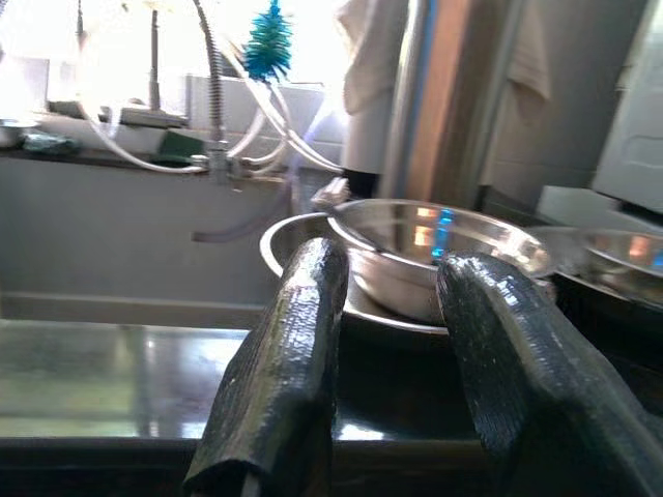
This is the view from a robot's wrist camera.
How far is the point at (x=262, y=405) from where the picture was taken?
0.055 metres
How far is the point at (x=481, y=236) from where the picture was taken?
0.307 metres
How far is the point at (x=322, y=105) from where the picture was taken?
0.626 metres
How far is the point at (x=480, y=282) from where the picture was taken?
0.077 metres
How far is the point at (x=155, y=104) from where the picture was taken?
0.588 metres
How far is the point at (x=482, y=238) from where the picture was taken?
0.306 metres
